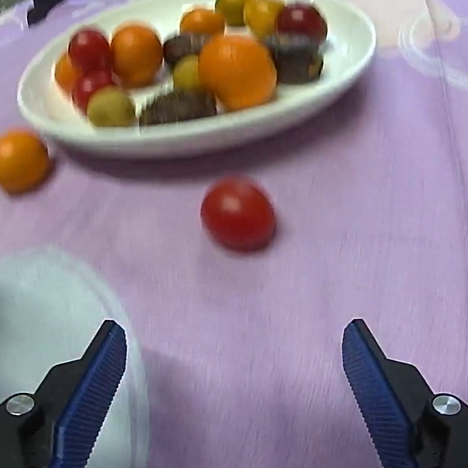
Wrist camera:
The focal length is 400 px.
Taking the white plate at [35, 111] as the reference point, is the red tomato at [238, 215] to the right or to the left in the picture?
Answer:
right
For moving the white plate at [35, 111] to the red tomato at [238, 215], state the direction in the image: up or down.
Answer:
down
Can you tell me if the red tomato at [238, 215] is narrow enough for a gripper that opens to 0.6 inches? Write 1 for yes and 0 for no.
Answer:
0
